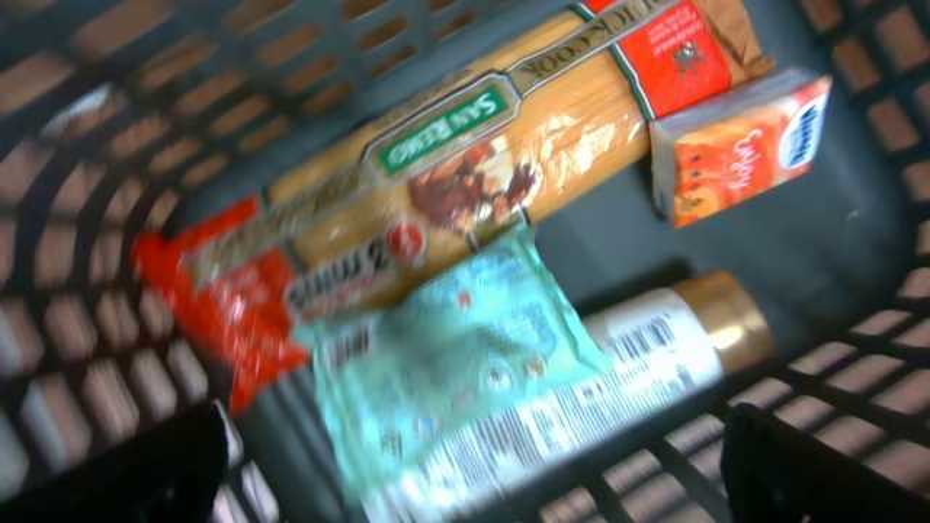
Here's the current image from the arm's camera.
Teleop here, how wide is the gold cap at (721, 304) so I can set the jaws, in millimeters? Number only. 26
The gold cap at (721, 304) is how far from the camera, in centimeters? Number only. 21.6
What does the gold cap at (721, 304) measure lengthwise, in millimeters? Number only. 45
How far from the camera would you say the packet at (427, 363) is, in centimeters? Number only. 20.8
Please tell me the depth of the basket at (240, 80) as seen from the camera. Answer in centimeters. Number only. 18.3
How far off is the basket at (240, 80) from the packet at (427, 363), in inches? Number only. 5.4
